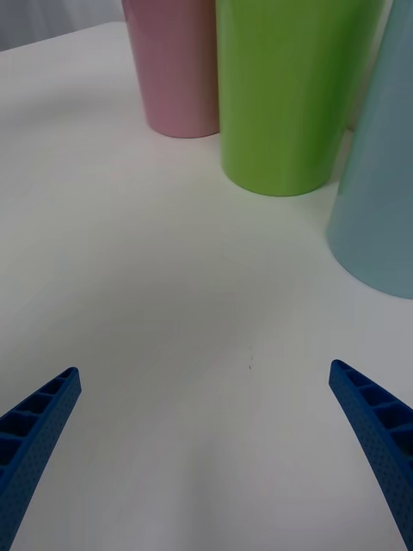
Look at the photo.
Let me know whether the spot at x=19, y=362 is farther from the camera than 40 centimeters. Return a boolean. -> False
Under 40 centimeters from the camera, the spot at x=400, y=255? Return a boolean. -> True
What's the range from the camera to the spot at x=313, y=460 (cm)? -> The depth of the spot at x=313, y=460 is 23.9 centimeters.
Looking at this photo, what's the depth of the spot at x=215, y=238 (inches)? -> From where the picture was taken, the spot at x=215, y=238 is about 14.8 inches away.
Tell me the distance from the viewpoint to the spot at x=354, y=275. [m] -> The spot at x=354, y=275 appears at a camera distance of 0.334 meters.
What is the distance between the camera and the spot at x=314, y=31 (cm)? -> The camera sees the spot at x=314, y=31 at a depth of 27.6 centimeters.
